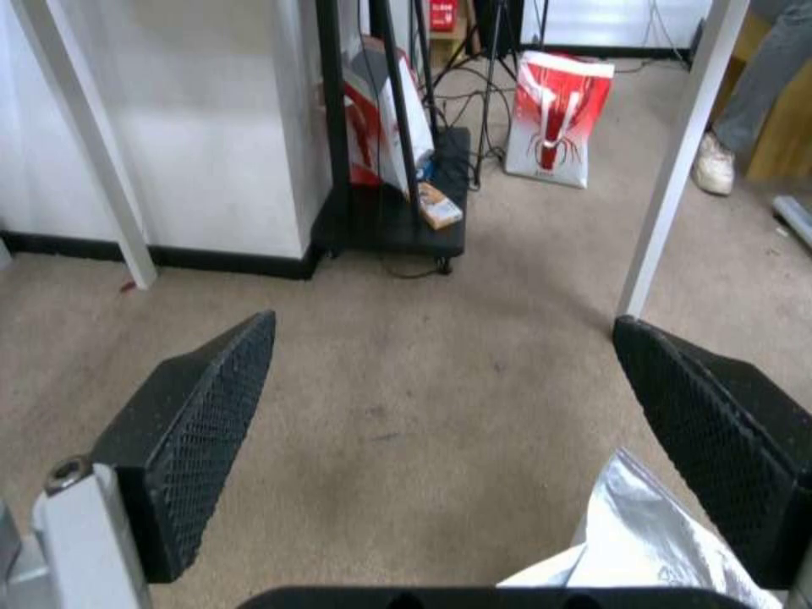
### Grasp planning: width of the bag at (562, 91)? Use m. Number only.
0.263

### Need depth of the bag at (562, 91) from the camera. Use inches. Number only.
52.3

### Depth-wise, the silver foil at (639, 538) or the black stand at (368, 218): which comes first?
silver foil

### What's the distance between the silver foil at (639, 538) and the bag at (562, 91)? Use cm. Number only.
119.2

